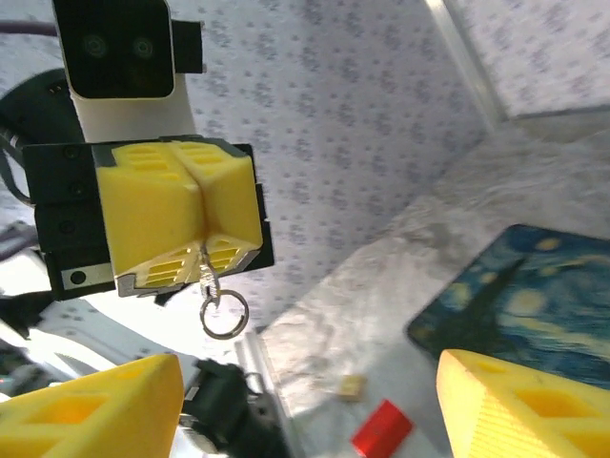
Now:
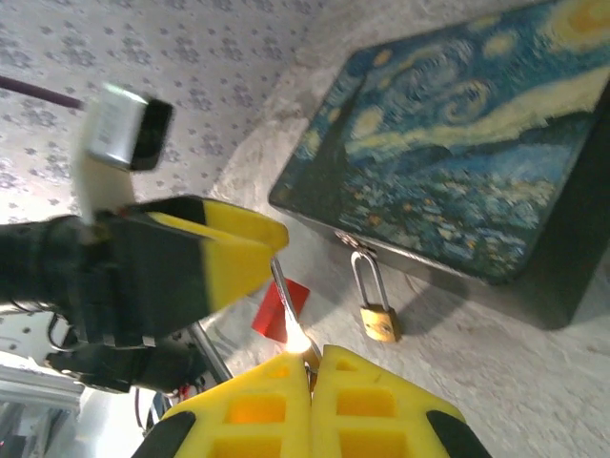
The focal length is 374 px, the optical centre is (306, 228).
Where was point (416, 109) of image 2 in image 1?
[584, 313]
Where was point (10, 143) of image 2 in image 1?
hidden
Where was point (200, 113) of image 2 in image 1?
[335, 210]
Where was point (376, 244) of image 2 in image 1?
hidden
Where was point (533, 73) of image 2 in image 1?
out of view
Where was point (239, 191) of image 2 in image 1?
[353, 293]
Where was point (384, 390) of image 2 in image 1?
on the gripper
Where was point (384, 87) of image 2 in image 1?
[548, 275]
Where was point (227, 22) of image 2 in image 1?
[382, 143]
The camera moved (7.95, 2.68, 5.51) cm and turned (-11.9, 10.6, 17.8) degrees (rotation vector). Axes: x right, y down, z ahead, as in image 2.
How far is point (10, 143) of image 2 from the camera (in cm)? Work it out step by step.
In image 1: hidden, so can't triangulate
Depth by eye ≈ 56.4 cm
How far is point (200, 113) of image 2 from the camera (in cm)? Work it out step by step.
In image 1: (335, 210)
Lens distortion: small
Corrected for the turn = (335, 210) rotated by (11.9, -10.6, -17.8) degrees = (247, 134)
Parallax in x = 247 - 200 = 47 px
Pixels from centre = 247 - 306 = -59 px
Depth = (focal length · move right - pixels from centre · move ahead) / parallax = (374 · 7.95 - (-59) · 5.51) / 47 = (2973.3 - (-325.09)) / 47 = 3298.39 / 47 = 70.2 cm
